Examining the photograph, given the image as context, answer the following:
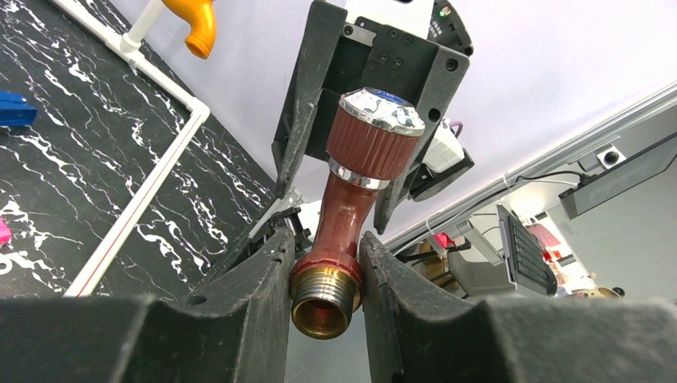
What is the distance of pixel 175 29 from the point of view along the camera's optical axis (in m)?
0.82

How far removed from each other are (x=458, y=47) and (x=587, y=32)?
21.87 inches

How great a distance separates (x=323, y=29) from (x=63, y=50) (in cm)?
64.8

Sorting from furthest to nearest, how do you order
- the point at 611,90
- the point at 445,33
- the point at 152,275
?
1. the point at 611,90
2. the point at 152,275
3. the point at 445,33

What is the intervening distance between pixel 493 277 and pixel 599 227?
3.361 feet

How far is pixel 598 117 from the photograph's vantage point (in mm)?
699

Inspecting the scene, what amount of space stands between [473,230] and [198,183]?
642 millimetres

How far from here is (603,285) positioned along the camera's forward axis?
8.253ft

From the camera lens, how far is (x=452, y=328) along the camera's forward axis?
44mm

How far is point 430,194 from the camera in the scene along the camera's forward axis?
2.070 feet

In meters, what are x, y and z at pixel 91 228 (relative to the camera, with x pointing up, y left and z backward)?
(-0.048, 0.341, -0.484)

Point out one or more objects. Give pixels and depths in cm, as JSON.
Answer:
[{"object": "orange faucet", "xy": [196, 24], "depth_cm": 25.4}, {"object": "brown faucet", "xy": [351, 199], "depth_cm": 14.3}]

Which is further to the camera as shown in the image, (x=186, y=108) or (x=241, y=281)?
(x=186, y=108)

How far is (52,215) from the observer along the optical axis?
455mm

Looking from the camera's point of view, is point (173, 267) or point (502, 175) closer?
point (173, 267)

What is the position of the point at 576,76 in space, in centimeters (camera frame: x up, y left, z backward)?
(23.4, -48.4, -67.6)

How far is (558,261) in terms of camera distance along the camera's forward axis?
291.4 cm

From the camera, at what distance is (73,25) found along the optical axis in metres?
0.66
